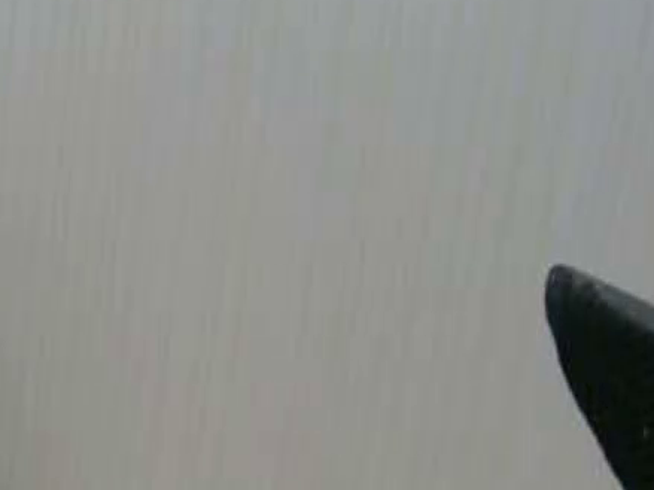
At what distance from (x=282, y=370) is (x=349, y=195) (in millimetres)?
203

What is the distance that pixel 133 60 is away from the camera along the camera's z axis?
1004 millimetres

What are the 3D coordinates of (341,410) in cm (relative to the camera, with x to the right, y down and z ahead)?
(1.8, 17.5, 103.5)

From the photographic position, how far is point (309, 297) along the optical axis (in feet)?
3.361

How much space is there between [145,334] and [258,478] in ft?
0.742

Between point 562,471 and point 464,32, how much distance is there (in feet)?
1.489

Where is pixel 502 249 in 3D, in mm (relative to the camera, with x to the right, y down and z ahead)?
(223, 7, 1018)

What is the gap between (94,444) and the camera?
1041mm

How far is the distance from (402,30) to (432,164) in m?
0.137

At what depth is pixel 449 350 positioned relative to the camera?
3.373ft

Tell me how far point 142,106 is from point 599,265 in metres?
0.623

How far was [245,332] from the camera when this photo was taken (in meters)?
1.028

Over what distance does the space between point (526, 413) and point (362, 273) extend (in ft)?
0.842

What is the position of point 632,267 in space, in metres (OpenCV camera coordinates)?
(0.379, 0.025, 1.017)

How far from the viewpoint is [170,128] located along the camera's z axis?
101.0 centimetres

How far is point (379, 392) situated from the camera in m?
1.033

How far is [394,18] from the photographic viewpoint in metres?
1.000

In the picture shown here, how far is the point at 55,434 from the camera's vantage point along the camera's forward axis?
3.415ft
